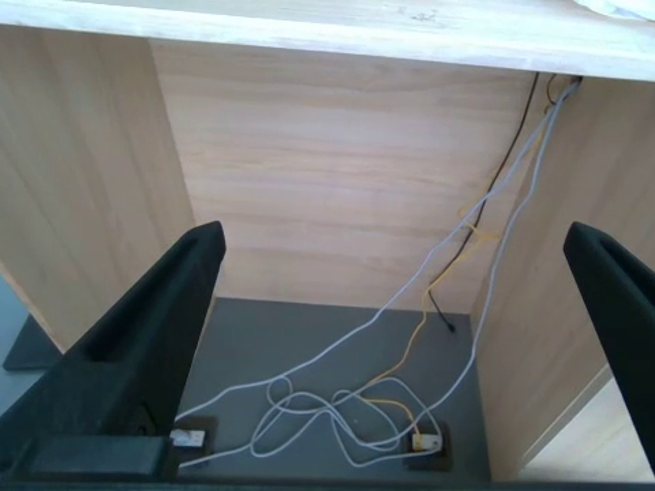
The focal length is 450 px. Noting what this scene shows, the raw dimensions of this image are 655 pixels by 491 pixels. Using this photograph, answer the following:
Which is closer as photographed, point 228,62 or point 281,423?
point 228,62

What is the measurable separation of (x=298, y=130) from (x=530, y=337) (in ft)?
2.031

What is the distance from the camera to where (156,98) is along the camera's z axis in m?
0.896

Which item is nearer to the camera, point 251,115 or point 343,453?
point 251,115

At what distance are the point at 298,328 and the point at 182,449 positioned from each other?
1.314ft

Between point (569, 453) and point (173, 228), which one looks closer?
point (569, 453)

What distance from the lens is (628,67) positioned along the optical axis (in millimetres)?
279

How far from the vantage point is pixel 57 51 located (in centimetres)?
62.4

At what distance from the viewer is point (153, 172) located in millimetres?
901

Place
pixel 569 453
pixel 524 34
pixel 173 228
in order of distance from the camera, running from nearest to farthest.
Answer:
1. pixel 524 34
2. pixel 569 453
3. pixel 173 228

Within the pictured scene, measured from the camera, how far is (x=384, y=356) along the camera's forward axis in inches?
47.80

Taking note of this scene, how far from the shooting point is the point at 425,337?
124.6 centimetres

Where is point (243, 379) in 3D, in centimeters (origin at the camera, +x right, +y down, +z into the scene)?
(-20.8, 34.1, 118.4)

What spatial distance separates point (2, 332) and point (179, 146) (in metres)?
0.729

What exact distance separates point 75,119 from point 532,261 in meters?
0.808

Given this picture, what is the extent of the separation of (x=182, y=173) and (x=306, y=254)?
1.165ft

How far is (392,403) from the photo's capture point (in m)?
1.060

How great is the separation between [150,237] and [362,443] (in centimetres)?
65.9

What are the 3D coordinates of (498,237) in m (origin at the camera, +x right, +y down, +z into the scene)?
(0.411, -0.017, 1.073)

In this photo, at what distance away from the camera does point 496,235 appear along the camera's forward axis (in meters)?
1.066

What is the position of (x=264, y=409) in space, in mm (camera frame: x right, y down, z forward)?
(-151, 402, 1137)

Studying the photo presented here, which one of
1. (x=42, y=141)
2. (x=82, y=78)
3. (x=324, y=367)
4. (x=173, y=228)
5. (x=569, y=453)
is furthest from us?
(x=324, y=367)

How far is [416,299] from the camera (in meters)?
1.268
